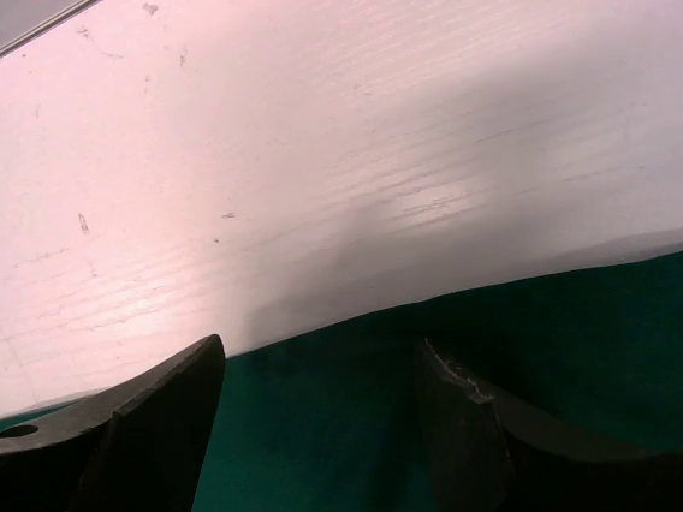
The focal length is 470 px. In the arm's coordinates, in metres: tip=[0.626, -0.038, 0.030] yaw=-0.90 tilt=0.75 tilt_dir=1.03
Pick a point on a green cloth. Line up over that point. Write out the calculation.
Green cloth: at (315, 481)
Going straight down, the gripper lands at: (327, 340)
Gap right in the image ≈ -0.004 m
Gap up in the image ≈ -0.054 m
Image right, in the arm's axes = (cos(yaw), sin(yaw)) = (cos(-0.90), sin(-0.90)) = (0.622, -0.783)
Image up, in the arm's axes = (-sin(yaw), cos(yaw)) = (0.783, 0.622)
Move = gap right × image right + gap up × image up = -0.004 × (0.622, -0.783) + (-0.054) × (0.783, 0.622) = (-0.045, -0.030) m
Target = tip + move = (0.626, -0.038) + (-0.045, -0.030) = (0.581, -0.068) m
Length of the move = √((-0.045)² + (-0.030)²) = 0.054 m
Lined up to begin with (within 0.02 m)? 0.054 ≥ 0.02, so no
